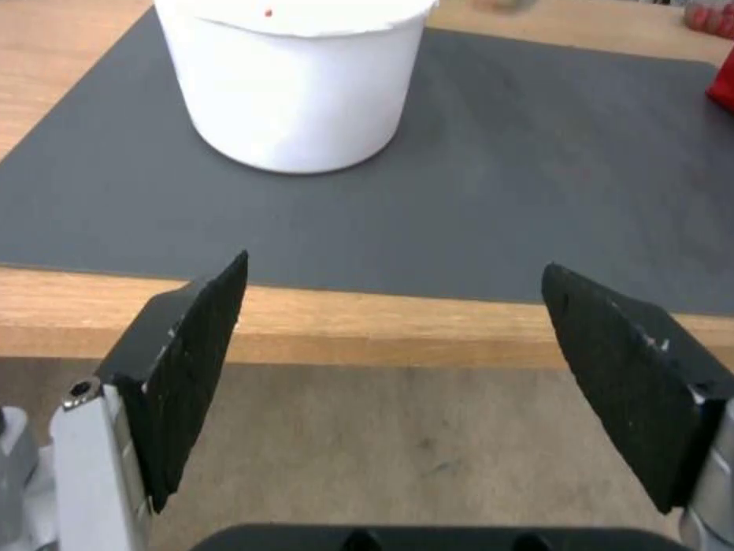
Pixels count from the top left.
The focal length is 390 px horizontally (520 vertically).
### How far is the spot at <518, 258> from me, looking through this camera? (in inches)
Looks like 10.5 inches.

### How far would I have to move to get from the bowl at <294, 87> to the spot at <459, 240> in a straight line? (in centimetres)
Looks like 13.4 centimetres.

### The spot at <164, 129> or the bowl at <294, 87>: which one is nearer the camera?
The bowl at <294, 87> is closest.

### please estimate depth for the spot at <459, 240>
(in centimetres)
Estimated at 27.0 centimetres.

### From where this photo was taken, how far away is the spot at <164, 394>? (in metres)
It's roughly 0.080 metres from the lens.

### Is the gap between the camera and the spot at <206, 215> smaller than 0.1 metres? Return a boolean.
false

